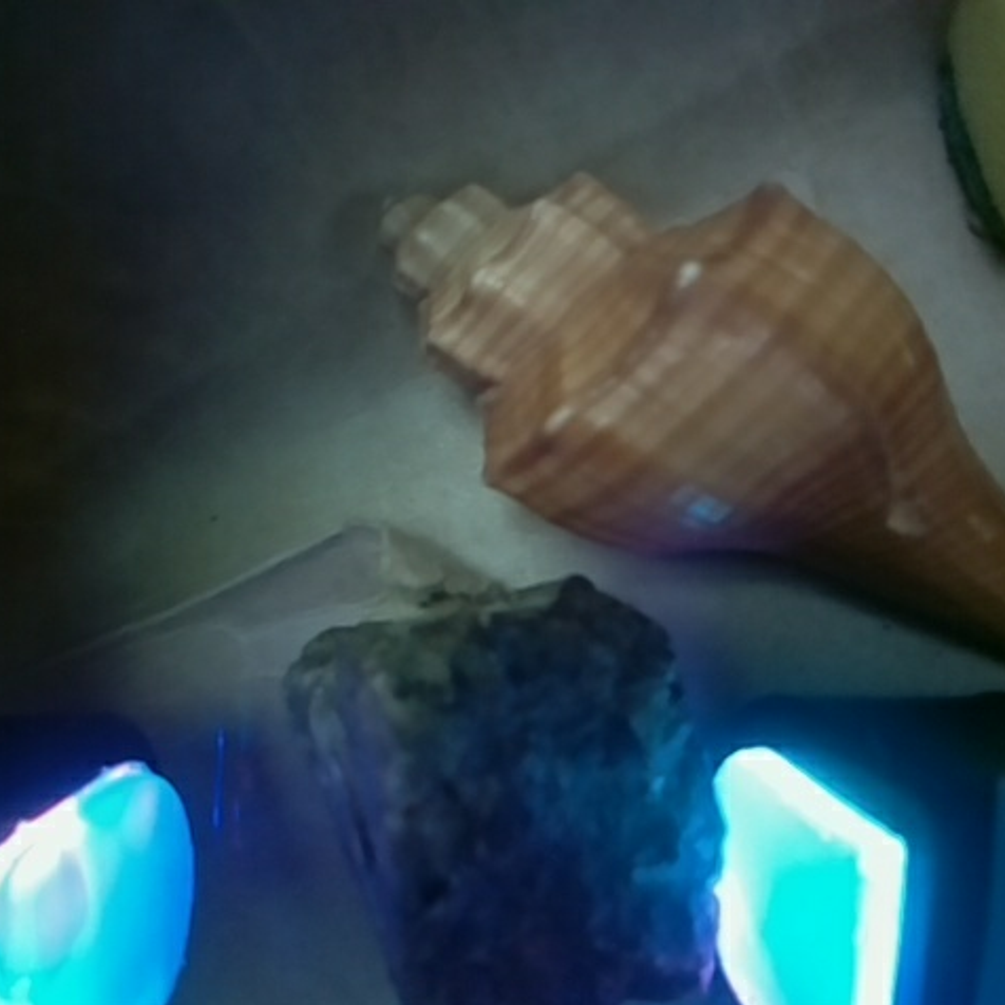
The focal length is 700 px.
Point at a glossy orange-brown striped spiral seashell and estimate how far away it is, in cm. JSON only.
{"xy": [716, 423], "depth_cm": 4.7}
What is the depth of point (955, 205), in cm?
6.5
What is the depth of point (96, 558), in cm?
7.9
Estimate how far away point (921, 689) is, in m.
0.062
